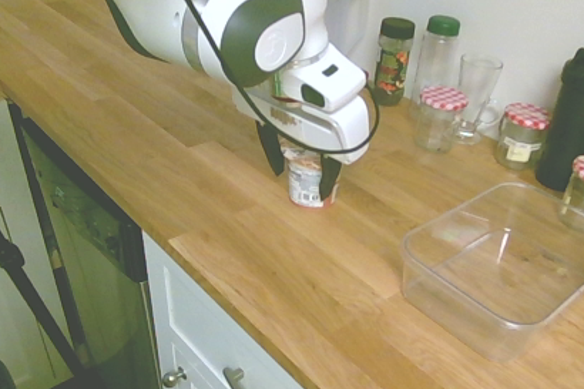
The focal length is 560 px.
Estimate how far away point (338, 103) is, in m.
0.601
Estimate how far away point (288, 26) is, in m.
0.518
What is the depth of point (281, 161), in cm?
79.1
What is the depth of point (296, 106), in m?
0.663
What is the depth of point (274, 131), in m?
0.745
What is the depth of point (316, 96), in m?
0.602
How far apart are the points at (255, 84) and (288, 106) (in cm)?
14.2
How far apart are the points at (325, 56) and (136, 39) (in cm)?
19.8
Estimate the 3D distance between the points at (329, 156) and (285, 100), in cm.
8.8
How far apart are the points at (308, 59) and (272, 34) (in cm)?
9.7
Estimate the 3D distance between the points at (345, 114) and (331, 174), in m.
0.117
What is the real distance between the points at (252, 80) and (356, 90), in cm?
13.8
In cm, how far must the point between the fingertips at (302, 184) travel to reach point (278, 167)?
4.2
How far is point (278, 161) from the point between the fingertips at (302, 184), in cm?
4.7
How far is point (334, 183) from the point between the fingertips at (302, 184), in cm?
6.0
